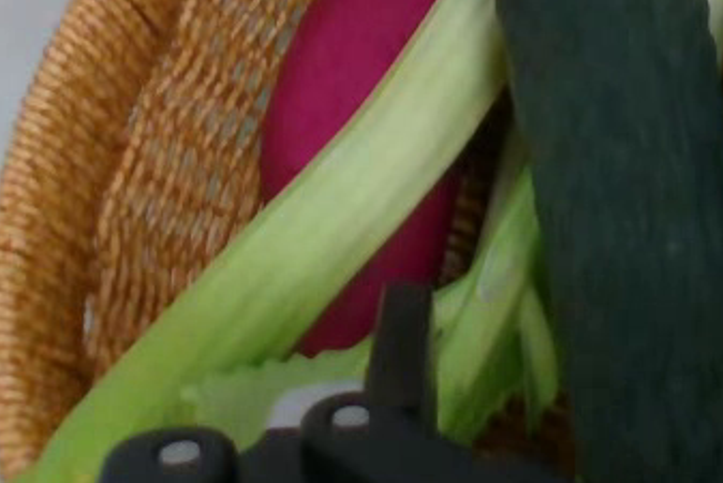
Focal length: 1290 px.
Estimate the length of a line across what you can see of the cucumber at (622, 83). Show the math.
Physical span: about 3.6 cm
Edge pixels: (515, 105), (717, 64)
Apparent span = sqrt((717 - 515)^2 + (105 - 64)^2) = 206 px
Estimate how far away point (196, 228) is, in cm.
29.8
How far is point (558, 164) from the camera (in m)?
0.22
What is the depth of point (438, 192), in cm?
26.1
